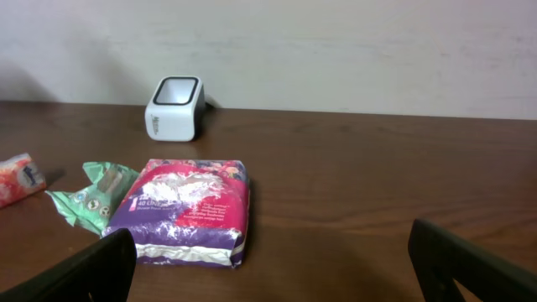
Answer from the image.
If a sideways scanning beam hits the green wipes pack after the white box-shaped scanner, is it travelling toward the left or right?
Left.
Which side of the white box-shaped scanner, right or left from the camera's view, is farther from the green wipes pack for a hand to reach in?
Right.
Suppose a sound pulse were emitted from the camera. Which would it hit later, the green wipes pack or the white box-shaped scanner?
The white box-shaped scanner.
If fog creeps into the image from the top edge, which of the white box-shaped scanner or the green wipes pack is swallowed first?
The white box-shaped scanner.
